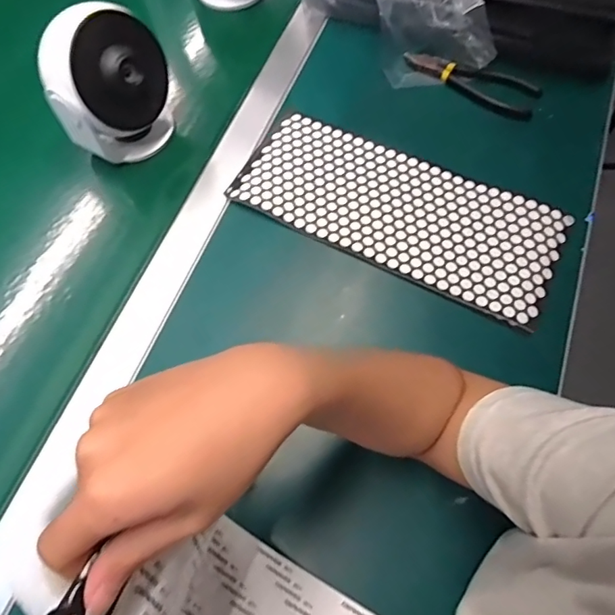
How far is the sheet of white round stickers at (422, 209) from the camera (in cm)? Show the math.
Opposite edges: (259, 147), (553, 275)
Actual size parallel to the image plane ≈ 31.8 cm
Size in the image = √((553 − 259)² + (275 − 147)²) = 321 px
Focal length ≈ 500 px
Depth = focal length × actual size ÷ size in the image = 500 × 31.8 ÷ 321 = 49.5 cm
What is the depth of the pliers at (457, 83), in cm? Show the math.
Opposite edges: (405, 62), (532, 111)
Actual size parallel to the image plane ≈ 15.3 cm
Size in the image = √((532 − 405)² + (111 − 62)²) = 136 px
Depth = focal length × actual size ÷ size in the image = 500 × 15.3 ÷ 136 = 56.2 cm
